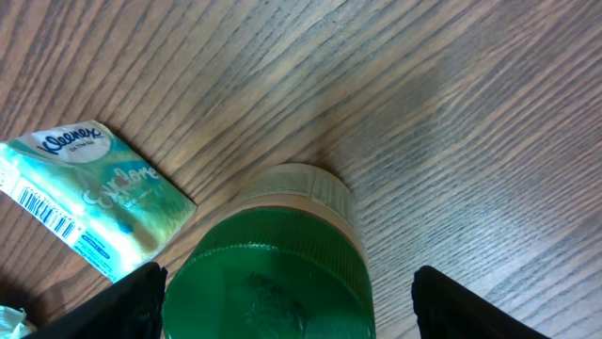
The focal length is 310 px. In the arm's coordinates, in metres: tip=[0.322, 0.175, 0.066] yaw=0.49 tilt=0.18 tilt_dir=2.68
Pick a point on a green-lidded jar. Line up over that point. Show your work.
Green-lidded jar: at (270, 282)
Where the gripper would land: (297, 279)
Offset right in the picture ≈ -0.006 m
Offset up in the picture ≈ 0.008 m
Picture right, in the arm's axes = (cos(yaw), sin(yaw)) = (cos(0.49), sin(0.49)) = (0.882, 0.471)
Picture up, in the arm's axes = (-sin(yaw), cos(yaw)) = (-0.471, 0.882)
Move = offset right × picture right + offset up × picture up = -0.006 × (0.882, 0.471) + 0.008 × (-0.471, 0.882) = (-0.009, 0.004) m
Target = tip + move = (0.322, 0.175) + (-0.009, 0.004) = (0.313, 0.179) m
Length of the move = √((-0.009)² + 0.004²) = 0.010 m
Lined up before the move (within 0.02 m)? 0.010 < 0.02, so yes
